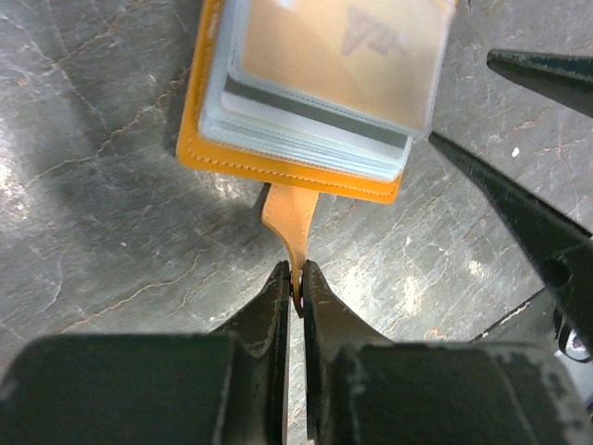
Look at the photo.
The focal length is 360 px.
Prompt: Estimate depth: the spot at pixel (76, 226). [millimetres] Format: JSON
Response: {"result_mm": 114}

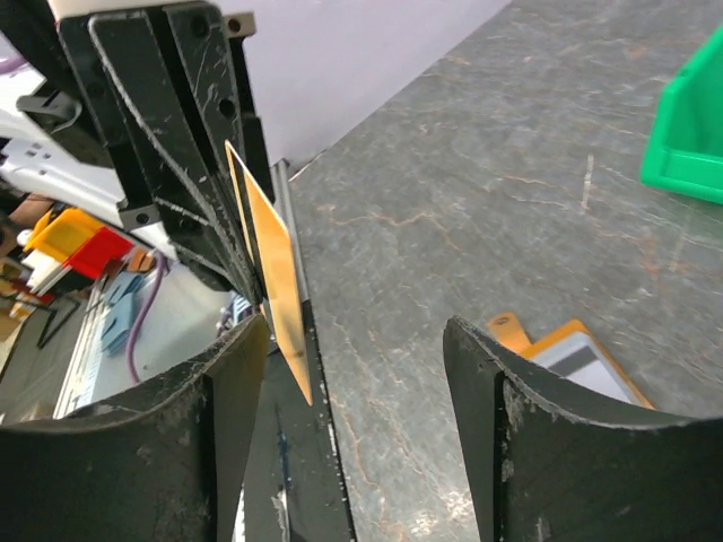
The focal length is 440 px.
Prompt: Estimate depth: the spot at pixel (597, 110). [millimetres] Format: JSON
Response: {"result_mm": 432}

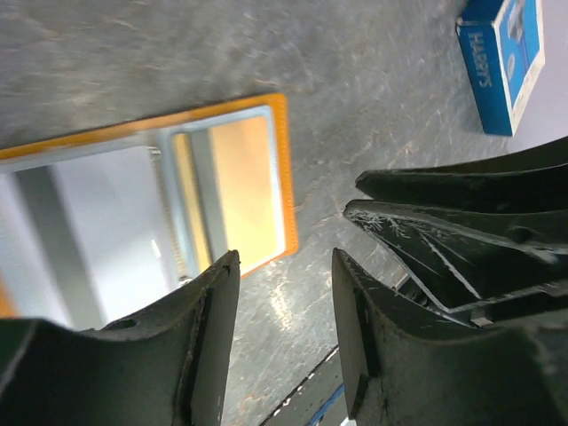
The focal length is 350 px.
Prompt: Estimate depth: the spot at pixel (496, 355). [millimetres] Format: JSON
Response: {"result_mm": 39}

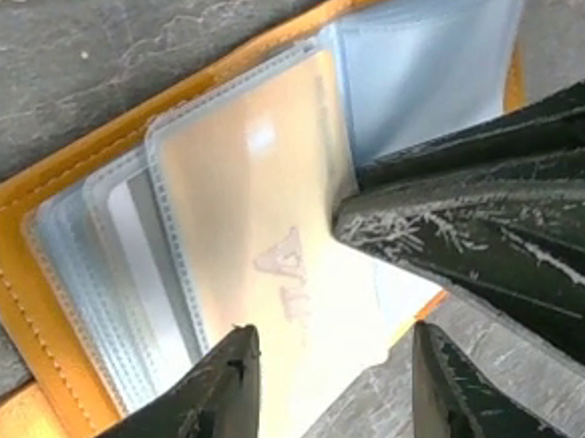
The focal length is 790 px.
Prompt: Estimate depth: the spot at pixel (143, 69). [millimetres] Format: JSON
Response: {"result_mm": 156}

